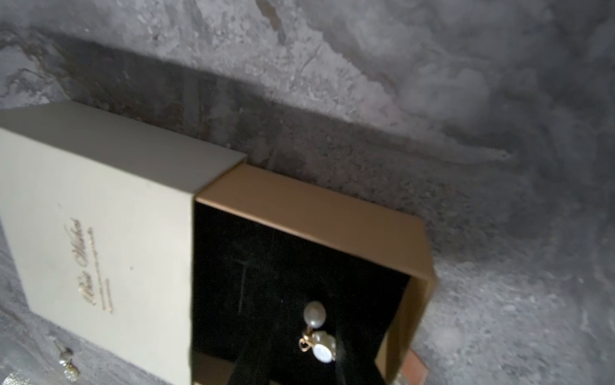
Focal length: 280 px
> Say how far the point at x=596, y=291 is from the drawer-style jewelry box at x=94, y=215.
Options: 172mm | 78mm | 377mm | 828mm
172mm
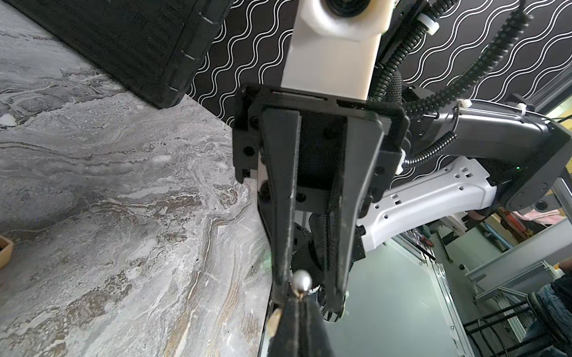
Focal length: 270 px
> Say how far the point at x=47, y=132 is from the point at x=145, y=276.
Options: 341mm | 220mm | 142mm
220mm
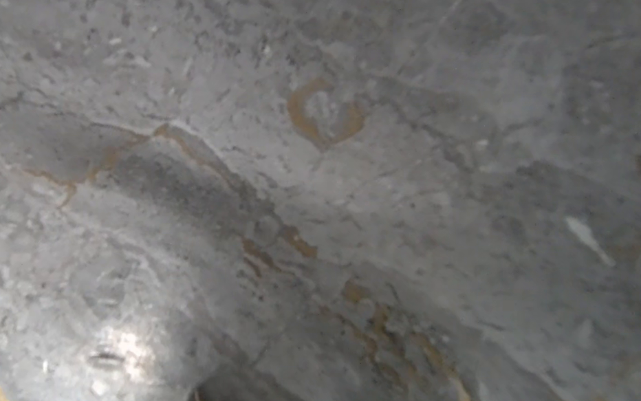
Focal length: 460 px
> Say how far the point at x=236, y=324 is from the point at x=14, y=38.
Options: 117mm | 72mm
72mm
